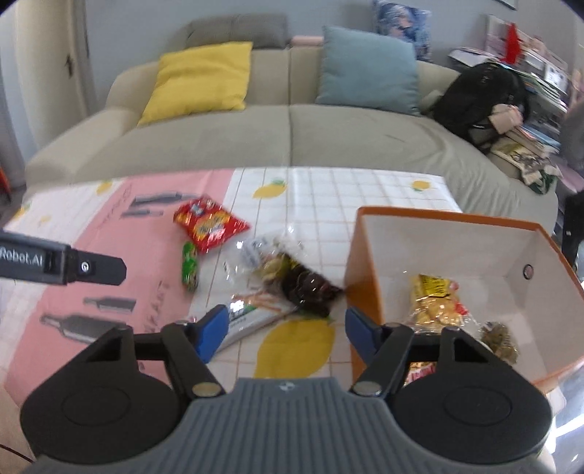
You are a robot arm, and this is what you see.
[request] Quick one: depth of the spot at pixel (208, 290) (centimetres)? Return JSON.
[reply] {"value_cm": 33.8}
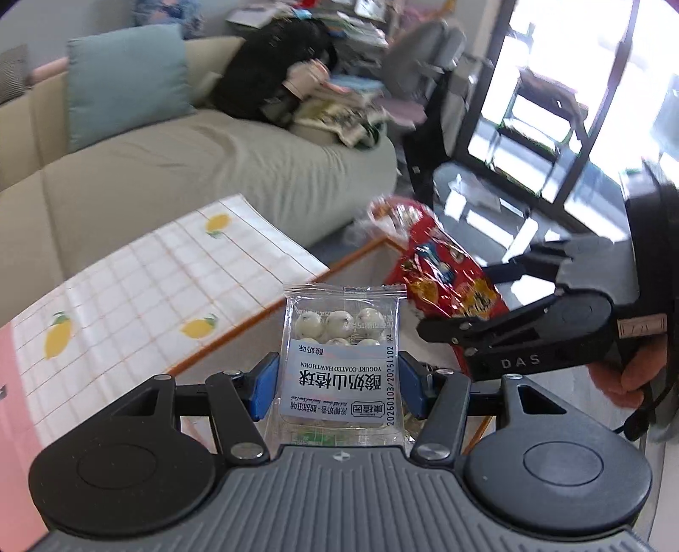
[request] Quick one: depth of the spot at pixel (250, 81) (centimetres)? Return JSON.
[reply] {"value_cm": 79.5}
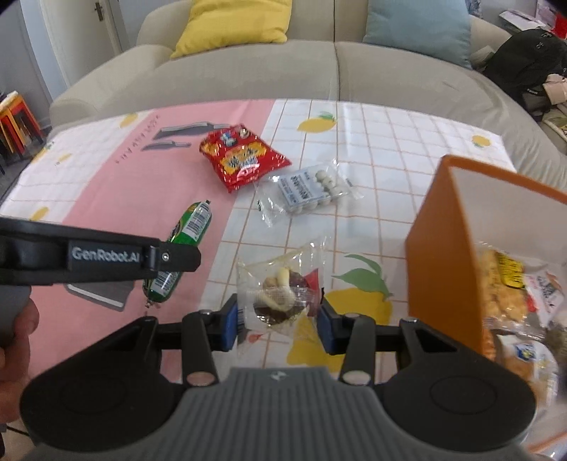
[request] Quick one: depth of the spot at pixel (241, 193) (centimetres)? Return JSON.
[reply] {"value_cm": 31.3}
